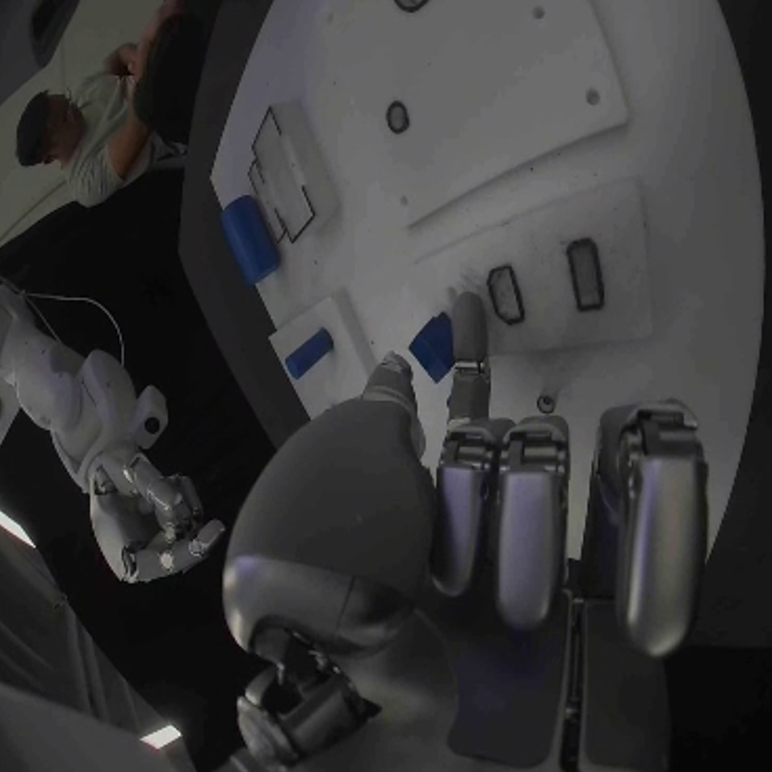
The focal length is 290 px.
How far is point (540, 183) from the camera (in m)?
0.10
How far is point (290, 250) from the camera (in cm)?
22.1
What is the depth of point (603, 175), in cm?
8.5
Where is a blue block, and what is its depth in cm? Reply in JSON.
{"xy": [244, 223], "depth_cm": 20.1}
